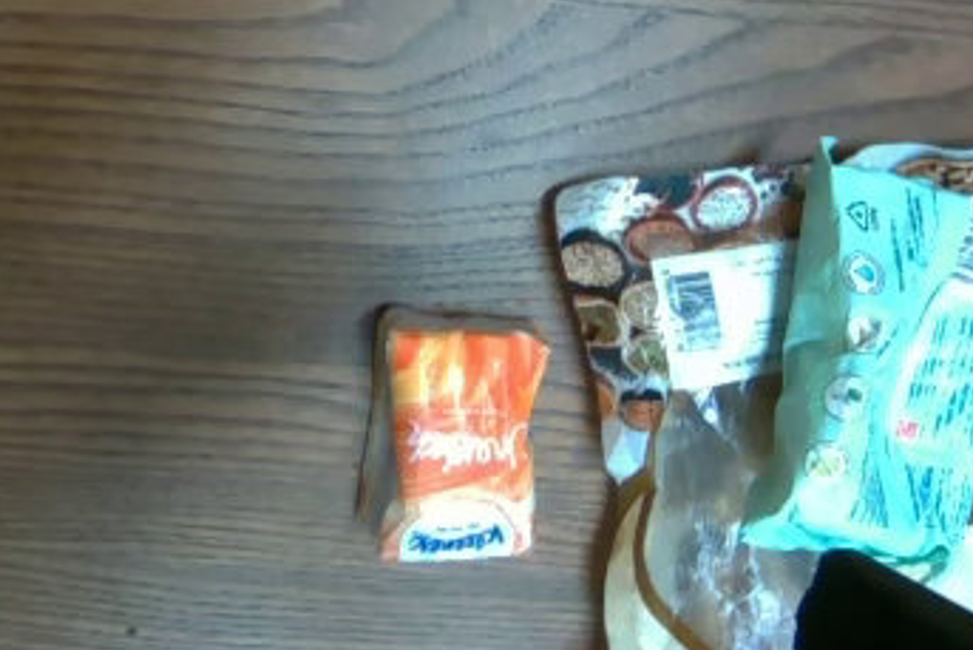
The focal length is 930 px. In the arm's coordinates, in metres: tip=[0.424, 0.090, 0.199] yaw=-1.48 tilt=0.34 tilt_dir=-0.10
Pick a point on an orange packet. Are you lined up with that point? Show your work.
Orange packet: at (460, 361)
Going straight down, the gripper lands at: (308, 291)
Offset right in the image ≈ 0.045 m
Offset up in the image ≈ -0.017 m
Image right, in the arm's axes = (cos(yaw), sin(yaw)) = (cos(-1.48), sin(-1.48)) = (0.091, -0.996)
Image up, in the arm's axes = (-sin(yaw), cos(yaw)) = (0.996, 0.091)
Move = offset right × image right + offset up × image up = 0.045 × (0.091, -0.996) + (-0.017) × (0.996, 0.091) = (-0.013, -0.046) m
Goal = tip + move = (0.424, 0.090) + (-0.013, -0.046) = (0.411, 0.044) m
Length of the move = √((-0.013)² + (-0.046)²) = 0.048 m
Lined up (within 0.02 m)? 0.048 ≥ 0.02, so no
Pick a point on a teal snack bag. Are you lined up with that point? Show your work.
Teal snack bag: at (914, 234)
Going straight down, the gripper lands at: (308, 291)
Offset right in the image ≈ 0.173 m
Offset up in the image ≈ 0.023 m
Image right, in the arm's axes = (cos(yaw), sin(yaw)) = (cos(-1.48), sin(-1.48)) = (0.091, -0.996)
Image up, in the arm's axes = (-sin(yaw), cos(yaw)) = (0.996, 0.091)
Move = offset right × image right + offset up × image up = 0.173 × (0.091, -0.996) + 0.023 × (0.996, 0.091) = (0.039, -0.170) m
Goal = tip + move = (0.424, 0.090) + (0.039, -0.170) = (0.463, -0.080) m
Length of the move = √(0.039² + (-0.170)²) = 0.174 m
Lined up (within 0.02 m)? 0.174 ≥ 0.02, so no
